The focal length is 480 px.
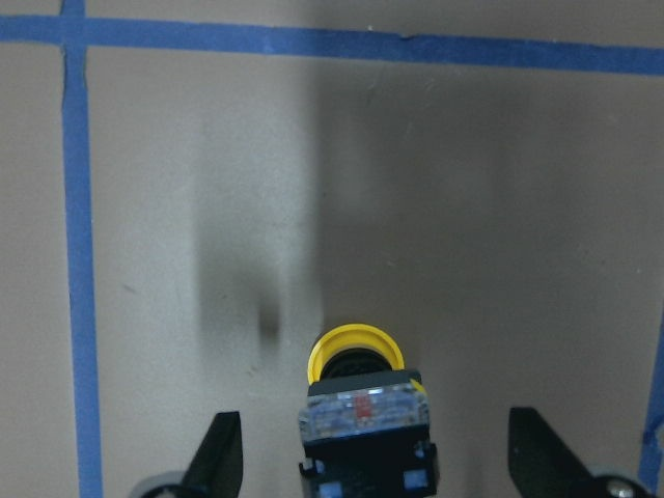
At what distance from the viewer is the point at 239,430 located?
13.6 centimetres

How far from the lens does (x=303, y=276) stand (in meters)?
0.196

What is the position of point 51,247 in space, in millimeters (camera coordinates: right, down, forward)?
(-113, -1, 191)

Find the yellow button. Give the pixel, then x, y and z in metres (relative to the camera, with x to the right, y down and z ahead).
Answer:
(357, 414), at (0.006, 0.045, 0.133)

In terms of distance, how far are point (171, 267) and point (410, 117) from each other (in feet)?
0.366

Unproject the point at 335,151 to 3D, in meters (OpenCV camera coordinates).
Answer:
(0.000, -0.039, 0.188)

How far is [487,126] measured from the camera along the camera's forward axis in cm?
18.8

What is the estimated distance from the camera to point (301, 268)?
0.195m

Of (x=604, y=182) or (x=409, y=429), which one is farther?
(x=604, y=182)

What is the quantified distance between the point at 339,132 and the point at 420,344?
93mm

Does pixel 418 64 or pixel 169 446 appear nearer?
pixel 418 64

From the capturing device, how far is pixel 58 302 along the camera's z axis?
19.5 centimetres

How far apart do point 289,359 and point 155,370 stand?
0.185 ft

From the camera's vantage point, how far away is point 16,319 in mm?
195

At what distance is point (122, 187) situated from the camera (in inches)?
7.40

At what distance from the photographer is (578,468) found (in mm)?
111
